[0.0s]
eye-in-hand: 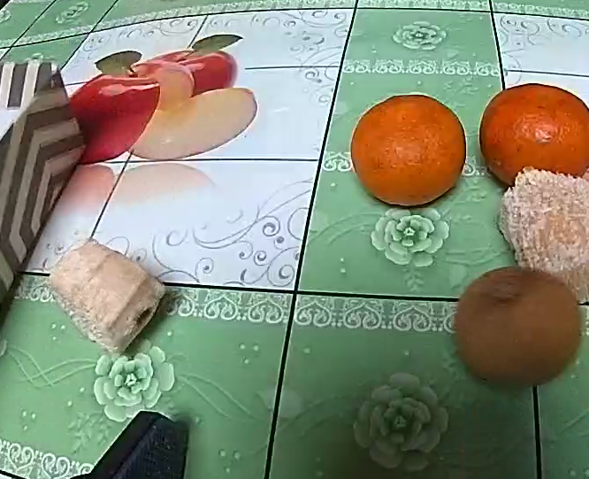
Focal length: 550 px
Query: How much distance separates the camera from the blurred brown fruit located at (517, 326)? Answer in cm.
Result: The depth at the blurred brown fruit located at (517, 326) is 9.6 cm.
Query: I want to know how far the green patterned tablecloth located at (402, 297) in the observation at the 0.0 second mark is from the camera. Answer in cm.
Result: The camera's distance to the green patterned tablecloth located at (402, 297) in the observation at the 0.0 second mark comes out to 13.0 cm.
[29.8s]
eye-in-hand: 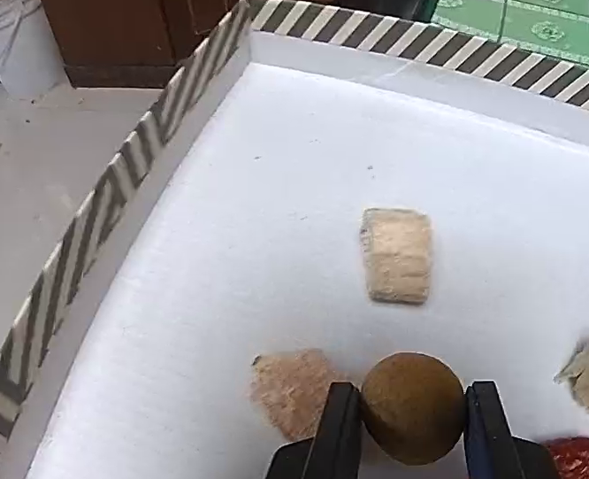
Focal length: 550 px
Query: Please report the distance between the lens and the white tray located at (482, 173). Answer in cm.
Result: The image puts the white tray located at (482, 173) at a depth of 20.5 cm.
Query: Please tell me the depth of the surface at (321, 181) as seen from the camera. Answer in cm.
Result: Seen from the camera, the surface at (321, 181) lies at a depth of 20.4 cm.
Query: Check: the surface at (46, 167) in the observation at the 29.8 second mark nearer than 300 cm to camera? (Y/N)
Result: Y.
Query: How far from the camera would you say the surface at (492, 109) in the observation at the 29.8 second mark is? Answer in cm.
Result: The distance from the camera to the surface at (492, 109) in the observation at the 29.8 second mark is 21.7 cm.
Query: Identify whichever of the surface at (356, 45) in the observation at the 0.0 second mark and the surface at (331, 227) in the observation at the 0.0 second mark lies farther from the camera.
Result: Of the pair the surface at (356, 45) in the observation at the 0.0 second mark and the surface at (331, 227) in the observation at the 0.0 second mark, the one farther out is the surface at (356, 45) in the observation at the 0.0 second mark.
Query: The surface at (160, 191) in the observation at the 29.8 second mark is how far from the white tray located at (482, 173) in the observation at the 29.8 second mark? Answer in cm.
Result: The vector from the white tray located at (482, 173) in the observation at the 29.8 second mark to the surface at (160, 191) in the observation at the 29.8 second mark has a length of 12.4 cm.
